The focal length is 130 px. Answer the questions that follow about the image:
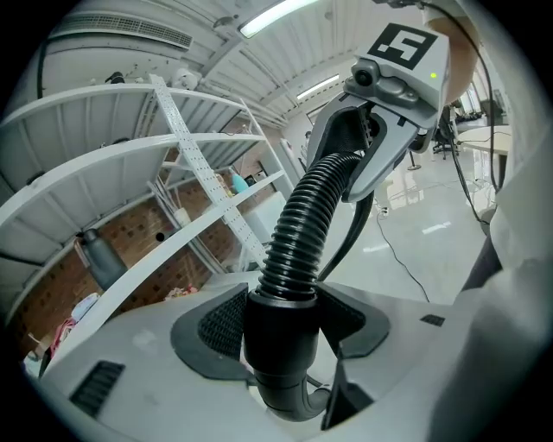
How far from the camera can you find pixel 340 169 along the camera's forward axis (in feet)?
0.343

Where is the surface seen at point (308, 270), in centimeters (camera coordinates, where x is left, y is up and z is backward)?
(-2.1, -3.7, -9.3)

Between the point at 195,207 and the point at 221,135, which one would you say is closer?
the point at 221,135

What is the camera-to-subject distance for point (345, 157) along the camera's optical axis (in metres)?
0.112

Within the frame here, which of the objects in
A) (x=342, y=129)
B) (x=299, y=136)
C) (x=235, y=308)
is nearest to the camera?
(x=235, y=308)

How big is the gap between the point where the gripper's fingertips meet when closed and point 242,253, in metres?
0.662

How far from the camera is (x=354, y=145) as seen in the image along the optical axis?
0.148 m

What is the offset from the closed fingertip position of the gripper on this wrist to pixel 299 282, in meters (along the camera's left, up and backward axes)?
(-0.006, 0.009, 0.021)

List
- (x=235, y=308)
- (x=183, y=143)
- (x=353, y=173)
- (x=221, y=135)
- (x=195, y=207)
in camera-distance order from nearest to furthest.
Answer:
(x=235, y=308), (x=353, y=173), (x=183, y=143), (x=221, y=135), (x=195, y=207)

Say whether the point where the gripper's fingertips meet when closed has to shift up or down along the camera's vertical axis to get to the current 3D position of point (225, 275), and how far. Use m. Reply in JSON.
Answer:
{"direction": "down", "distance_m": 0.349}

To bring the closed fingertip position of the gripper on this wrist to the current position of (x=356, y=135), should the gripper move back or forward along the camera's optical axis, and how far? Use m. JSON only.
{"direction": "forward", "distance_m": 0.027}

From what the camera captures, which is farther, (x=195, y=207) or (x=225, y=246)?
(x=225, y=246)

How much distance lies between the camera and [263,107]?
8.208ft

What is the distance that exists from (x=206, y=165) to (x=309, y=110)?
4.960 metres

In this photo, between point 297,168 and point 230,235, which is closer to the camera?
point 230,235

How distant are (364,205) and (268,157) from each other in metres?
2.353

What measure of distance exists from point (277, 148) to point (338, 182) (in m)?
2.294

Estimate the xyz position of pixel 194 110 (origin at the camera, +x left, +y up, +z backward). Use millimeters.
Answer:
(697, 907, -775)

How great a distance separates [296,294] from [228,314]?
0.166ft

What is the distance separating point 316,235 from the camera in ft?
0.321

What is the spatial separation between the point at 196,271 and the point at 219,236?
41.0 centimetres

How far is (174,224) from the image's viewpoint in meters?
0.841

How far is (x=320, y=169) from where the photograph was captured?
100 mm

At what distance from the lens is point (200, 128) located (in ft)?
3.441

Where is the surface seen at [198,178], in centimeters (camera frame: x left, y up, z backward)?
(37.4, 19.7, -53.2)

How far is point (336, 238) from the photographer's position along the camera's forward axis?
1554mm

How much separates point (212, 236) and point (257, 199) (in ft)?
3.304
